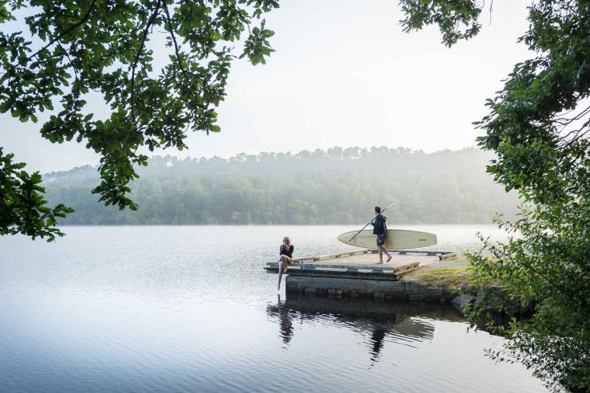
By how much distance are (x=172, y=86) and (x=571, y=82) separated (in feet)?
21.2

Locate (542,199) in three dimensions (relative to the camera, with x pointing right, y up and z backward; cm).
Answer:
(332, -4, -677)

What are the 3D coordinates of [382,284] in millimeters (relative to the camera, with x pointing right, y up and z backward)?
(3081, -3123, -17828)

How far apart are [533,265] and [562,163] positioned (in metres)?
1.99

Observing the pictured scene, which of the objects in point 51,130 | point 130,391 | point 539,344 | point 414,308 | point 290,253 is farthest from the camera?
point 290,253

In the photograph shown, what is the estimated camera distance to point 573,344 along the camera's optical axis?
21.1ft

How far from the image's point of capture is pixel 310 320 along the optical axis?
15812 mm

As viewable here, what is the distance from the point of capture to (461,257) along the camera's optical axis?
29812 mm

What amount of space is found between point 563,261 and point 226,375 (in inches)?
285

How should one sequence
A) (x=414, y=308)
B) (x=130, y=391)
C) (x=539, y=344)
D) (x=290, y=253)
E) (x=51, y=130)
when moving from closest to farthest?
1. (x=51, y=130)
2. (x=539, y=344)
3. (x=130, y=391)
4. (x=414, y=308)
5. (x=290, y=253)

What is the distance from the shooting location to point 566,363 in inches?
263

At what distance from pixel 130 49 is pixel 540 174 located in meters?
6.04

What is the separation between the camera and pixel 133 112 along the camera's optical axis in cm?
607

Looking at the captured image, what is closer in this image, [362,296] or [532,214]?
[532,214]

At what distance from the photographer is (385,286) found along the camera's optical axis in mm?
17766

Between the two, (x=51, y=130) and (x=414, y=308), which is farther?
(x=414, y=308)

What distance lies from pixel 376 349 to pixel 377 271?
571cm

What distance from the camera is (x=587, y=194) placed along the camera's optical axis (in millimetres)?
6457

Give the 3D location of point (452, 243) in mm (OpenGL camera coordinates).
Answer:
(17465, -5217, -56031)

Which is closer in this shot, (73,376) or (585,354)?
(585,354)

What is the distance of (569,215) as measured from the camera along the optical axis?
21.4ft

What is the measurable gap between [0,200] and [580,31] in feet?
29.3

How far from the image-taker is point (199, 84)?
675cm
